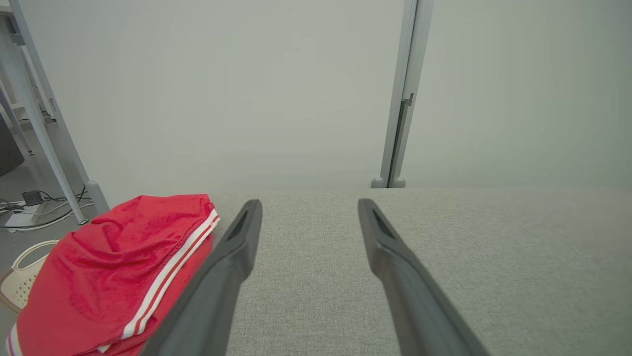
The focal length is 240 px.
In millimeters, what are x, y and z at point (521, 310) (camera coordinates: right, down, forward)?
(206, 122, 234)

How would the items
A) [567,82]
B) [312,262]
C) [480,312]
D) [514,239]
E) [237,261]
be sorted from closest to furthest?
[237,261], [480,312], [312,262], [514,239], [567,82]

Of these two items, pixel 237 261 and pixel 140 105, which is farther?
pixel 140 105

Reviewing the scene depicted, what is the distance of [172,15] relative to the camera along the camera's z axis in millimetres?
582

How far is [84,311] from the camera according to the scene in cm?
20.4

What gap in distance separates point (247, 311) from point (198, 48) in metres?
0.663

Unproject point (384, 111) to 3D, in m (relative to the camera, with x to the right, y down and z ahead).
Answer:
(0.204, -0.229, 0.714)

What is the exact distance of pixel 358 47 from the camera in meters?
0.630

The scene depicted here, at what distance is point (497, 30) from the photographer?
610mm

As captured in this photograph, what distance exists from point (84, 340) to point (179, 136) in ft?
2.157

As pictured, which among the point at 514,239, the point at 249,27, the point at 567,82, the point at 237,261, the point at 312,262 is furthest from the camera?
the point at 567,82

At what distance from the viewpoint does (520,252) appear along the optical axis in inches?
11.94

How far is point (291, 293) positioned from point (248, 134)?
1.912 ft

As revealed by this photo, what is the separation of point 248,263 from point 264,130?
2.278 ft

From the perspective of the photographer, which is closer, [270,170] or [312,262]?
[312,262]

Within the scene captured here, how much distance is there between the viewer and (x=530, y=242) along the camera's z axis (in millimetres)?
323

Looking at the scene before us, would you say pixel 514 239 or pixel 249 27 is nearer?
pixel 514 239

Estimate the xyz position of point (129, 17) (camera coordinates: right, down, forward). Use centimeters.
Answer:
(-46.5, -43.0, 57.7)

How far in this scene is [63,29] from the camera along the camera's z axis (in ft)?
1.901

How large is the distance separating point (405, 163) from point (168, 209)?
696 mm

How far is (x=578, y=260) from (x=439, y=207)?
181 millimetres

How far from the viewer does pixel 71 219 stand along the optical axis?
103.7cm

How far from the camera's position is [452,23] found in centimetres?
60.4
